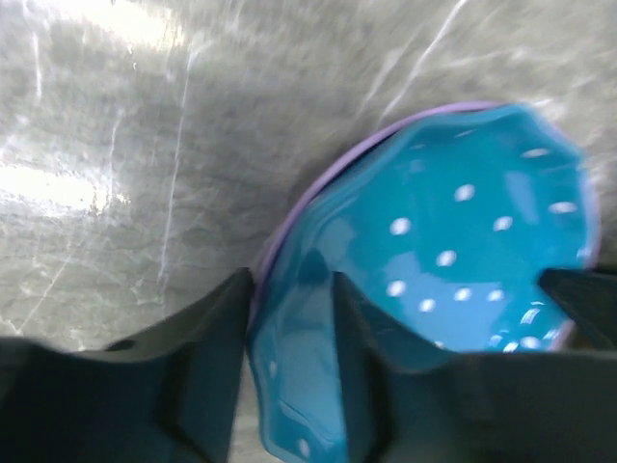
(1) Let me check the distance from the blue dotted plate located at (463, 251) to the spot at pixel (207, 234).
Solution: 12.2 centimetres
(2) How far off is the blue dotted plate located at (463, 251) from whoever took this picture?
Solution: 18.6 centimetres
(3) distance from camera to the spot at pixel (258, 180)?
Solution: 16.3 centimetres
